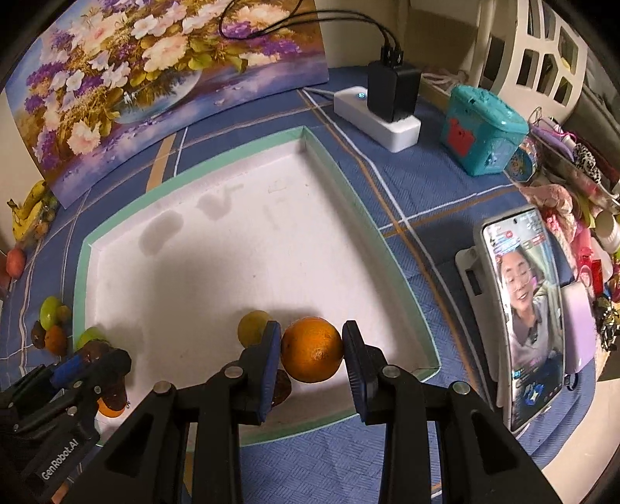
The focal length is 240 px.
Input: the spot at (131, 285) or the spot at (404, 158) nearer to camera
Output: spot at (131, 285)
Input: Could you check if the spot at (323, 83) is closer to the camera than 20 cm? (yes/no)
Output: no
Input: Ranking the spot at (171, 399) and the spot at (238, 293) by distance from the camera, which comes out farther?
Output: spot at (238, 293)
Input: depth check: the spot at (114, 246) beyond the spot at (378, 66)? (yes/no)
Output: yes
